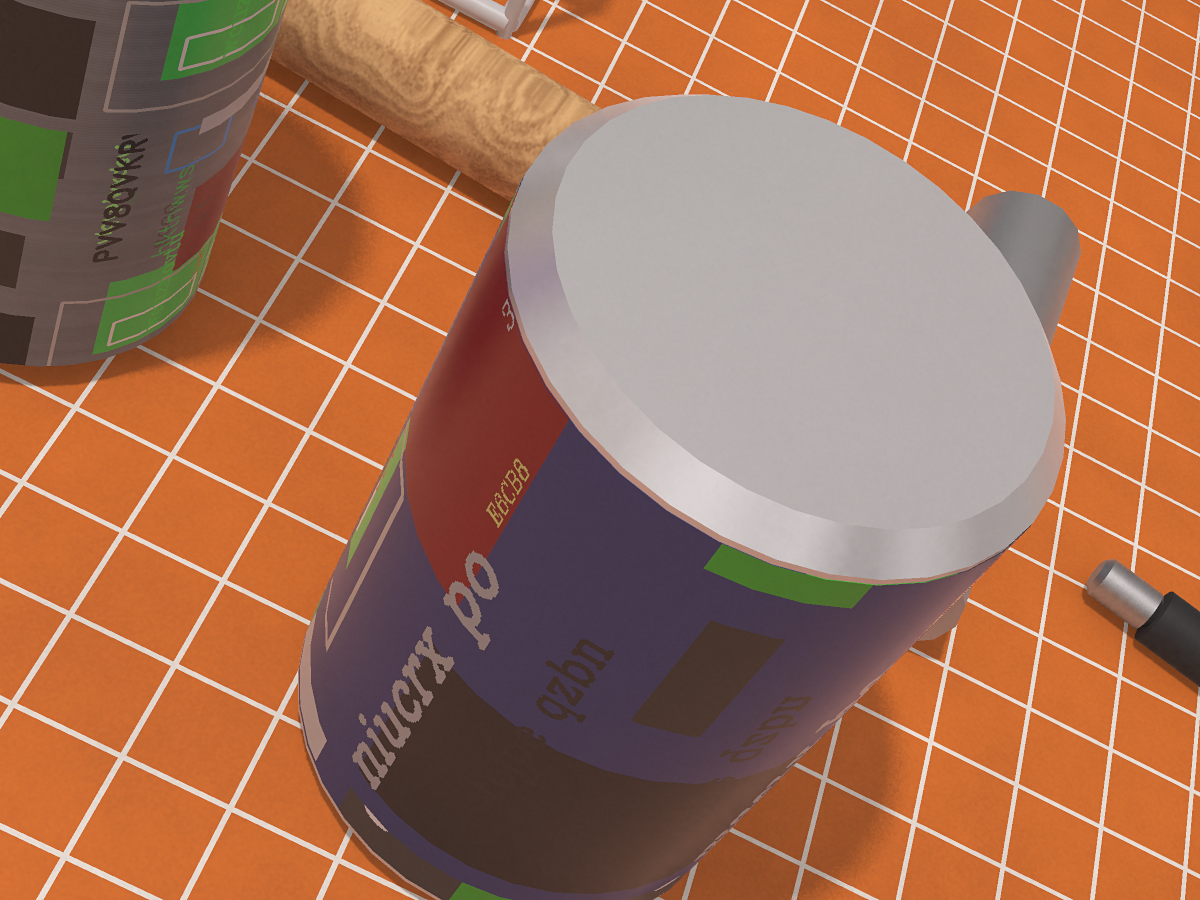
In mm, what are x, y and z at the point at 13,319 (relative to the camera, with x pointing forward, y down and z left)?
(287, -21, 92)

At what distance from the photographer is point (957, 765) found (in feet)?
1.072

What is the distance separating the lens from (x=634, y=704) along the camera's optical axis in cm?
22.2

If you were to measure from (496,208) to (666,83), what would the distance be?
6.6 centimetres

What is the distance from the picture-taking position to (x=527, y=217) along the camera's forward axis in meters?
0.210

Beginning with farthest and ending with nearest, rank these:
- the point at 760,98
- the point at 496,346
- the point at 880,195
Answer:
the point at 760,98
the point at 880,195
the point at 496,346

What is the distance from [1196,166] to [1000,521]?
29.5 centimetres

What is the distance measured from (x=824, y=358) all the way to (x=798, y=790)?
121 mm

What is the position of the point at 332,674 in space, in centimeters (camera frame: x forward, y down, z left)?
(26.5, 3.3, 3.9)

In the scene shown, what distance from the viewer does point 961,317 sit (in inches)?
8.84

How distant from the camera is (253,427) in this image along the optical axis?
12.34 inches

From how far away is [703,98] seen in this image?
231 mm

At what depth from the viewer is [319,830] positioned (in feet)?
0.901

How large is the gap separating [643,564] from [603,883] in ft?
0.254

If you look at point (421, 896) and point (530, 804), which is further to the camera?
point (421, 896)

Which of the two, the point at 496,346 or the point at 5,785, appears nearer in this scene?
the point at 496,346

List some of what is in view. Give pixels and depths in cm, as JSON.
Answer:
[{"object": "can", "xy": [670, 499], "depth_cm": 19.5}]

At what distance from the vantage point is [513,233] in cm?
21.0
